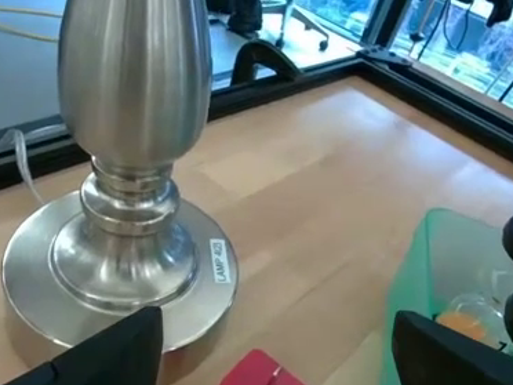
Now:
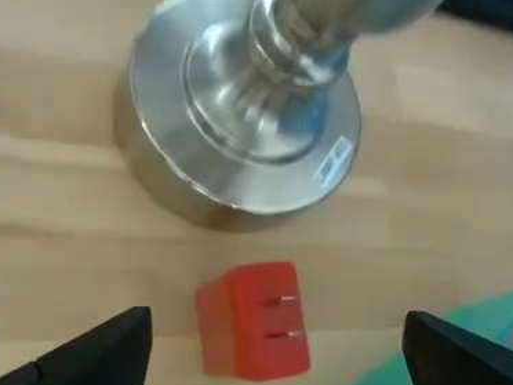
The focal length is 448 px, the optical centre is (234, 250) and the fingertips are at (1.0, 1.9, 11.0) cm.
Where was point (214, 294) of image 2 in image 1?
out of view
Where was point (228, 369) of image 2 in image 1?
out of view
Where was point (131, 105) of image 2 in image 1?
[37, 334]
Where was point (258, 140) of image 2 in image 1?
[154, 285]
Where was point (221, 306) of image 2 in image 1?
out of view
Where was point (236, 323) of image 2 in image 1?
out of view
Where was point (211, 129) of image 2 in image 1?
[112, 303]
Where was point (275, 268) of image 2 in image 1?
[248, 359]
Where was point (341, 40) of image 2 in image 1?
[162, 175]
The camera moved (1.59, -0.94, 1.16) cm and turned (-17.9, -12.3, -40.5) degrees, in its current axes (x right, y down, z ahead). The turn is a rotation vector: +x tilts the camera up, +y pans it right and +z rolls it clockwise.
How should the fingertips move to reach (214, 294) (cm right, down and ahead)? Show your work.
Same point in image 1: out of view, so can't triangulate
Depth by eye ≈ 19.8 cm
Right of the camera = (x − centre x) × depth ÷ focal length = (214 − 234) × 19.8 ÷ 448 = -0.9 cm
Down from the camera = (y − centre y) × depth ÷ focal length = (294 − 250) × 19.8 ÷ 448 = 1.9 cm
Offset = (right, down, depth) − fingertips = (-0.9, 1.9, 19.8) − (1.0, 1.9, 11.0) = (-1.9, 0.0, 8.8) cm
Between the fingers? no
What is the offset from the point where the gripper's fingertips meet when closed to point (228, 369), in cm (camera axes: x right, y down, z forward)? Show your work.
Same point in image 1: out of view, so can't triangulate
Depth by eye ≈ 18.9 cm
Right of the camera = (x − centre x) × depth ÷ focal length = (228 − 234) × 18.9 ÷ 448 = -0.3 cm
Down from the camera = (y − centre y) × depth ÷ focal length = (369 − 250) × 18.9 ÷ 448 = 5.0 cm
Offset = (right, down, depth) − fingertips = (-0.3, 5.0, 18.9) − (1.0, 1.9, 11.0) = (-1.3, 3.1, 7.9) cm
Between the fingers? no
